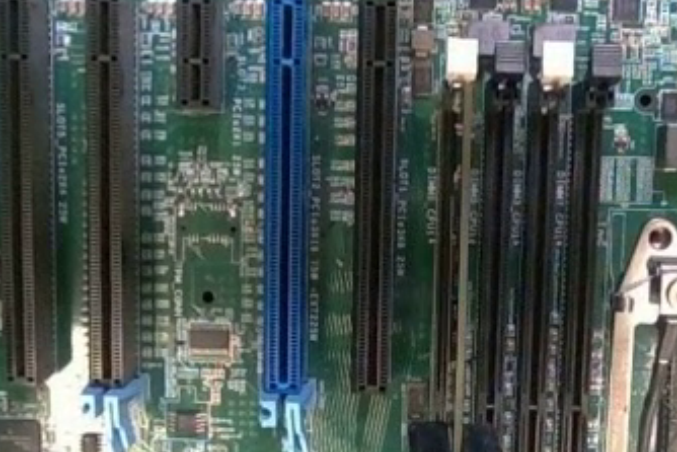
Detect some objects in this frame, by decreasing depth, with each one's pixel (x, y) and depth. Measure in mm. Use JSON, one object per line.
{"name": "black PCIe slot", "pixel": [446, 339], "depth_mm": 189}
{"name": "black PCIe slot", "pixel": [501, 96], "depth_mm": 177}

